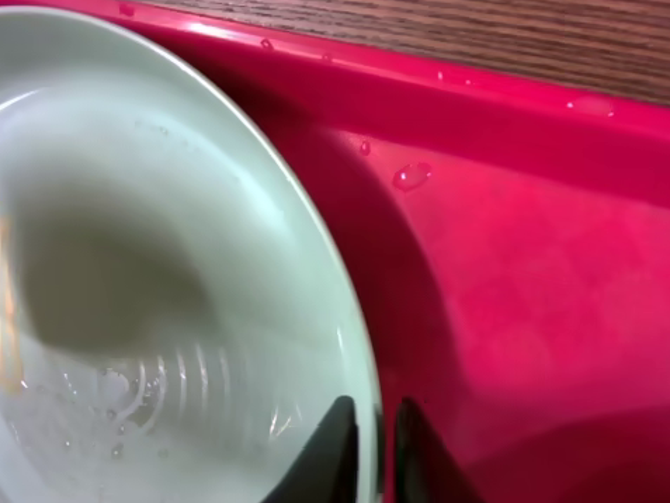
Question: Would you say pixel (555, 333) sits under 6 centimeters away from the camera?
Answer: no

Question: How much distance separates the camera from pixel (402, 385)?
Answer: 10.8 centimeters

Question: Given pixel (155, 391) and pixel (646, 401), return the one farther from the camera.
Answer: pixel (155, 391)

